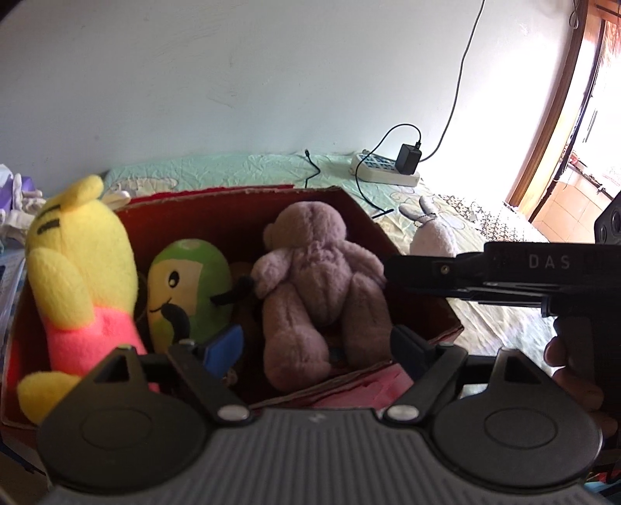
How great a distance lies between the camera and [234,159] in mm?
597

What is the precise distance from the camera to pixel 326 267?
0.640 feet

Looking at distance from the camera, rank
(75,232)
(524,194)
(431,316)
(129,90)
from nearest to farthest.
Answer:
(75,232), (431,316), (129,90), (524,194)

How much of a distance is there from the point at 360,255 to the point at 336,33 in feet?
1.90

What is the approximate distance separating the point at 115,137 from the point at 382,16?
66.2 centimetres

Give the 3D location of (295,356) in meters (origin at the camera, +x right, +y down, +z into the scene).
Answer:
(-0.013, 0.054, 0.153)

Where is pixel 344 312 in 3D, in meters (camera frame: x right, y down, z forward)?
(0.016, 0.036, 0.191)

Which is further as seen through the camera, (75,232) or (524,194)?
(524,194)

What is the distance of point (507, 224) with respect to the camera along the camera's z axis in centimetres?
99.0

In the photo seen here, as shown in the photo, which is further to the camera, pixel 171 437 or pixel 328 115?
pixel 328 115

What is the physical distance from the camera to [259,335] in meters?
0.21

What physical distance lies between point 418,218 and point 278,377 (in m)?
0.33

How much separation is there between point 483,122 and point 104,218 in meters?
1.13

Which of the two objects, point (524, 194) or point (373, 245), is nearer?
point (373, 245)

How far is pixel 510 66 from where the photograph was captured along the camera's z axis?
0.70 meters

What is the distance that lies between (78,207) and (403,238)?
46.1cm

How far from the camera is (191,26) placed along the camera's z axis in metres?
0.38

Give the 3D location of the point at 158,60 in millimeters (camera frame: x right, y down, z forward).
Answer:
(-314, -386, 398)

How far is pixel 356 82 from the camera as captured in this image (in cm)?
60.9

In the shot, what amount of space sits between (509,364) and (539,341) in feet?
1.34

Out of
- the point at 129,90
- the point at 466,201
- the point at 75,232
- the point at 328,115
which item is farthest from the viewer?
the point at 466,201

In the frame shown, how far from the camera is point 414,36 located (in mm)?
556

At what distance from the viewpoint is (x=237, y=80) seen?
1.649ft
